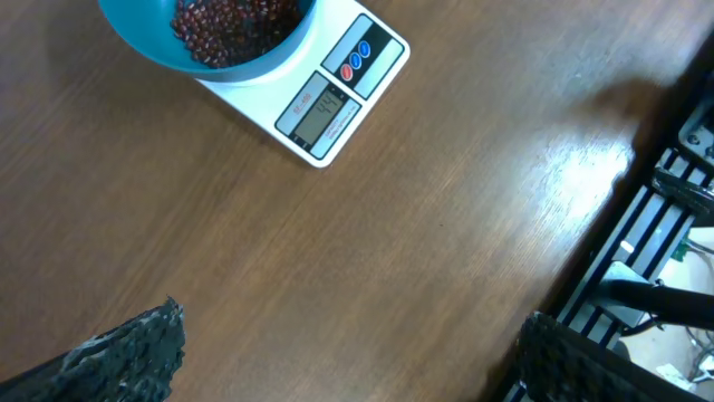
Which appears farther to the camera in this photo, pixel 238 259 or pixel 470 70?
pixel 470 70

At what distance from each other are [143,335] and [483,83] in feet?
1.233

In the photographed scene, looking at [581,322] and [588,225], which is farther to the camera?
[588,225]

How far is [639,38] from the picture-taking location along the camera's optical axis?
384mm

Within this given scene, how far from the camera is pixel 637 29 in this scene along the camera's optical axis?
15.15 inches

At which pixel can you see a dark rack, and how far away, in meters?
[658, 246], 0.351 meters

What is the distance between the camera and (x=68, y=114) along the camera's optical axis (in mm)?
353

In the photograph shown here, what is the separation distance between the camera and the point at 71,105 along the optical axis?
0.354 metres

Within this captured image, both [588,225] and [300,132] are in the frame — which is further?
[588,225]

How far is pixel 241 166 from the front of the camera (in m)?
0.355

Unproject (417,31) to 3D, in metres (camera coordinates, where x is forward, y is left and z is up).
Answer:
(0.374, -0.062, 0.176)

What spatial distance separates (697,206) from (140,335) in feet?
1.528

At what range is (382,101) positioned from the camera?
1.202ft

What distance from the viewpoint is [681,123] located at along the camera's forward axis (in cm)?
35.8

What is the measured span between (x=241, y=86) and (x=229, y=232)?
139 millimetres

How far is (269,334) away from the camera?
0.344m

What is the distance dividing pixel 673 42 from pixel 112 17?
532mm

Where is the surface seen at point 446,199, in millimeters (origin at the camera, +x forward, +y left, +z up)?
(361, -88, 3)
